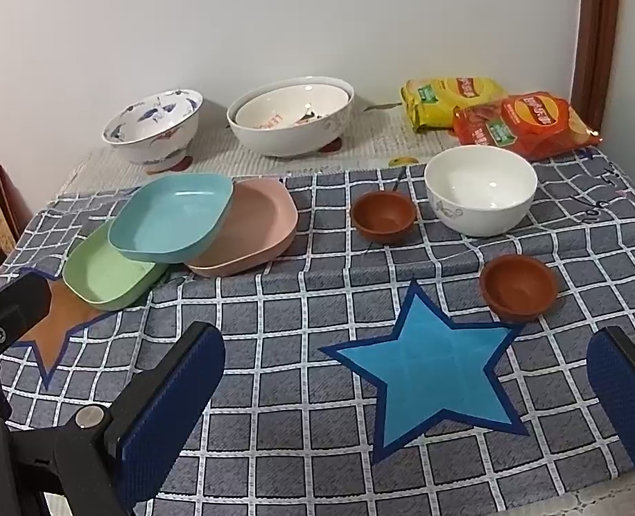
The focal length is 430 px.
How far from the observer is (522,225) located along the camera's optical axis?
43.6 centimetres

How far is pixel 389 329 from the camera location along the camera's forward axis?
0.376 meters

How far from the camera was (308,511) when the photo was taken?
26.9cm

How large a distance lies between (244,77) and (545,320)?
2.007 feet

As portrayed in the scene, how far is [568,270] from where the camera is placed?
1.226 feet

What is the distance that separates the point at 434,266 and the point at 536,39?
0.537 meters

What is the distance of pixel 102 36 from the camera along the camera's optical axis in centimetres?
63.5

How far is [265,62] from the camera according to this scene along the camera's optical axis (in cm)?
67.7

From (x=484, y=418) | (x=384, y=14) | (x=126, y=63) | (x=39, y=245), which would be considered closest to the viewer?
(x=484, y=418)

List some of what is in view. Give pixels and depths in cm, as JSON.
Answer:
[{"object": "blue star", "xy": [430, 364], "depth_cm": 34.0}]

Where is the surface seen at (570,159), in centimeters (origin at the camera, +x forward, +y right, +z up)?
(51.2, 35.3, 13.4)

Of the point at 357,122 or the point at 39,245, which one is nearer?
the point at 39,245

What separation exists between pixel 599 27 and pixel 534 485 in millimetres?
733

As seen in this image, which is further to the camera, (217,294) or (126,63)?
(126,63)

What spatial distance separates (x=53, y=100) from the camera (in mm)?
712

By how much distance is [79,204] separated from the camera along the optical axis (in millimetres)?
620

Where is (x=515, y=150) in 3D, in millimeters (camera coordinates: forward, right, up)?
(488, 249, 134)

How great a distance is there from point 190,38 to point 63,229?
37.8 cm
